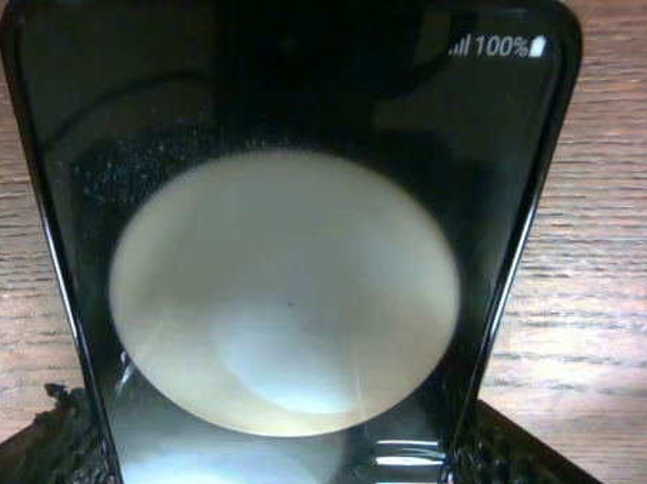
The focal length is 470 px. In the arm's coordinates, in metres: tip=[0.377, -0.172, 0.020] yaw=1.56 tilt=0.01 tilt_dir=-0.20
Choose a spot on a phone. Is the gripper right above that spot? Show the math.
Phone: at (290, 150)
Going straight down, the gripper lands at: (284, 421)
Gap right in the picture ≈ 0.000 m
Gap up in the picture ≈ 0.058 m
Picture right, in the arm's axes = (cos(yaw), sin(yaw)) = (cos(1.56), sin(1.56)) = (0.011, 1.000)
Picture up, in the arm's axes = (-sin(yaw), cos(yaw)) = (-1.000, 0.011)
Move = gap right · picture right + gap up · picture up = 0.000 · (0.011, 1.000) + 0.058 · (-1.000, 0.011) = (-0.058, 0.001) m
Goal = tip + move = (0.377, -0.172) + (-0.058, 0.001) = (0.319, -0.171) m
Length of the move = √((-0.058)² + 0.001²) = 0.058 m
Lined up (within 0.02 m)? 0.058 ≥ 0.02, so no
